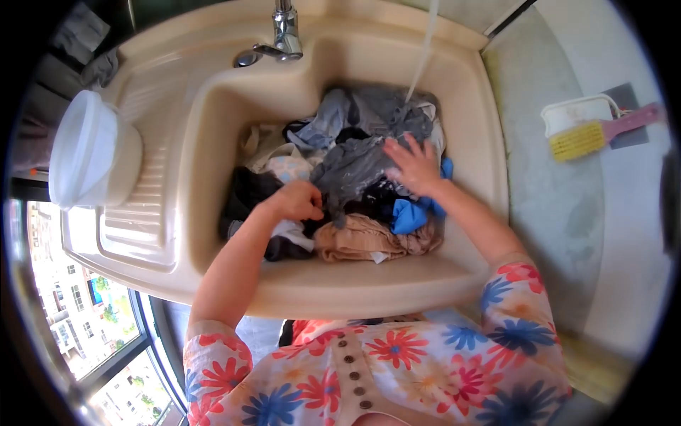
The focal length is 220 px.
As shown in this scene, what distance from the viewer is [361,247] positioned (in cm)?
41.9

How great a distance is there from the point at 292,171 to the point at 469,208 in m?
0.35

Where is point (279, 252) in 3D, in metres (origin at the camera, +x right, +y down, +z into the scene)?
(-0.123, 0.088, 0.394)

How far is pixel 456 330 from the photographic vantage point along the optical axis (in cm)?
19.6

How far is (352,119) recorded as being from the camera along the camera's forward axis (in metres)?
0.47

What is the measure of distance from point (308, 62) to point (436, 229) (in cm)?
45.9

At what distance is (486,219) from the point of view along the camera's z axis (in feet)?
1.11

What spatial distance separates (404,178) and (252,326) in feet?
4.19

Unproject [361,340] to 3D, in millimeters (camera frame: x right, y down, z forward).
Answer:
(21, 170, 237)

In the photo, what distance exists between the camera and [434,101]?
51.1cm

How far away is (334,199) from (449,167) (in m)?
0.28

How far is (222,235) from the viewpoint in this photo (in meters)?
0.38

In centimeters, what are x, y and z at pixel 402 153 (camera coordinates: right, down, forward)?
(12.4, -11.1, 44.8)

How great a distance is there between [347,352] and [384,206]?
31.2cm

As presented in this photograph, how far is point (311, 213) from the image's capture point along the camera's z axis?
1.207 ft

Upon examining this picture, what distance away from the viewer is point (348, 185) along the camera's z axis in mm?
445

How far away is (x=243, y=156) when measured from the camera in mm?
452

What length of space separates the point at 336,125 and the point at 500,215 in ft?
1.30
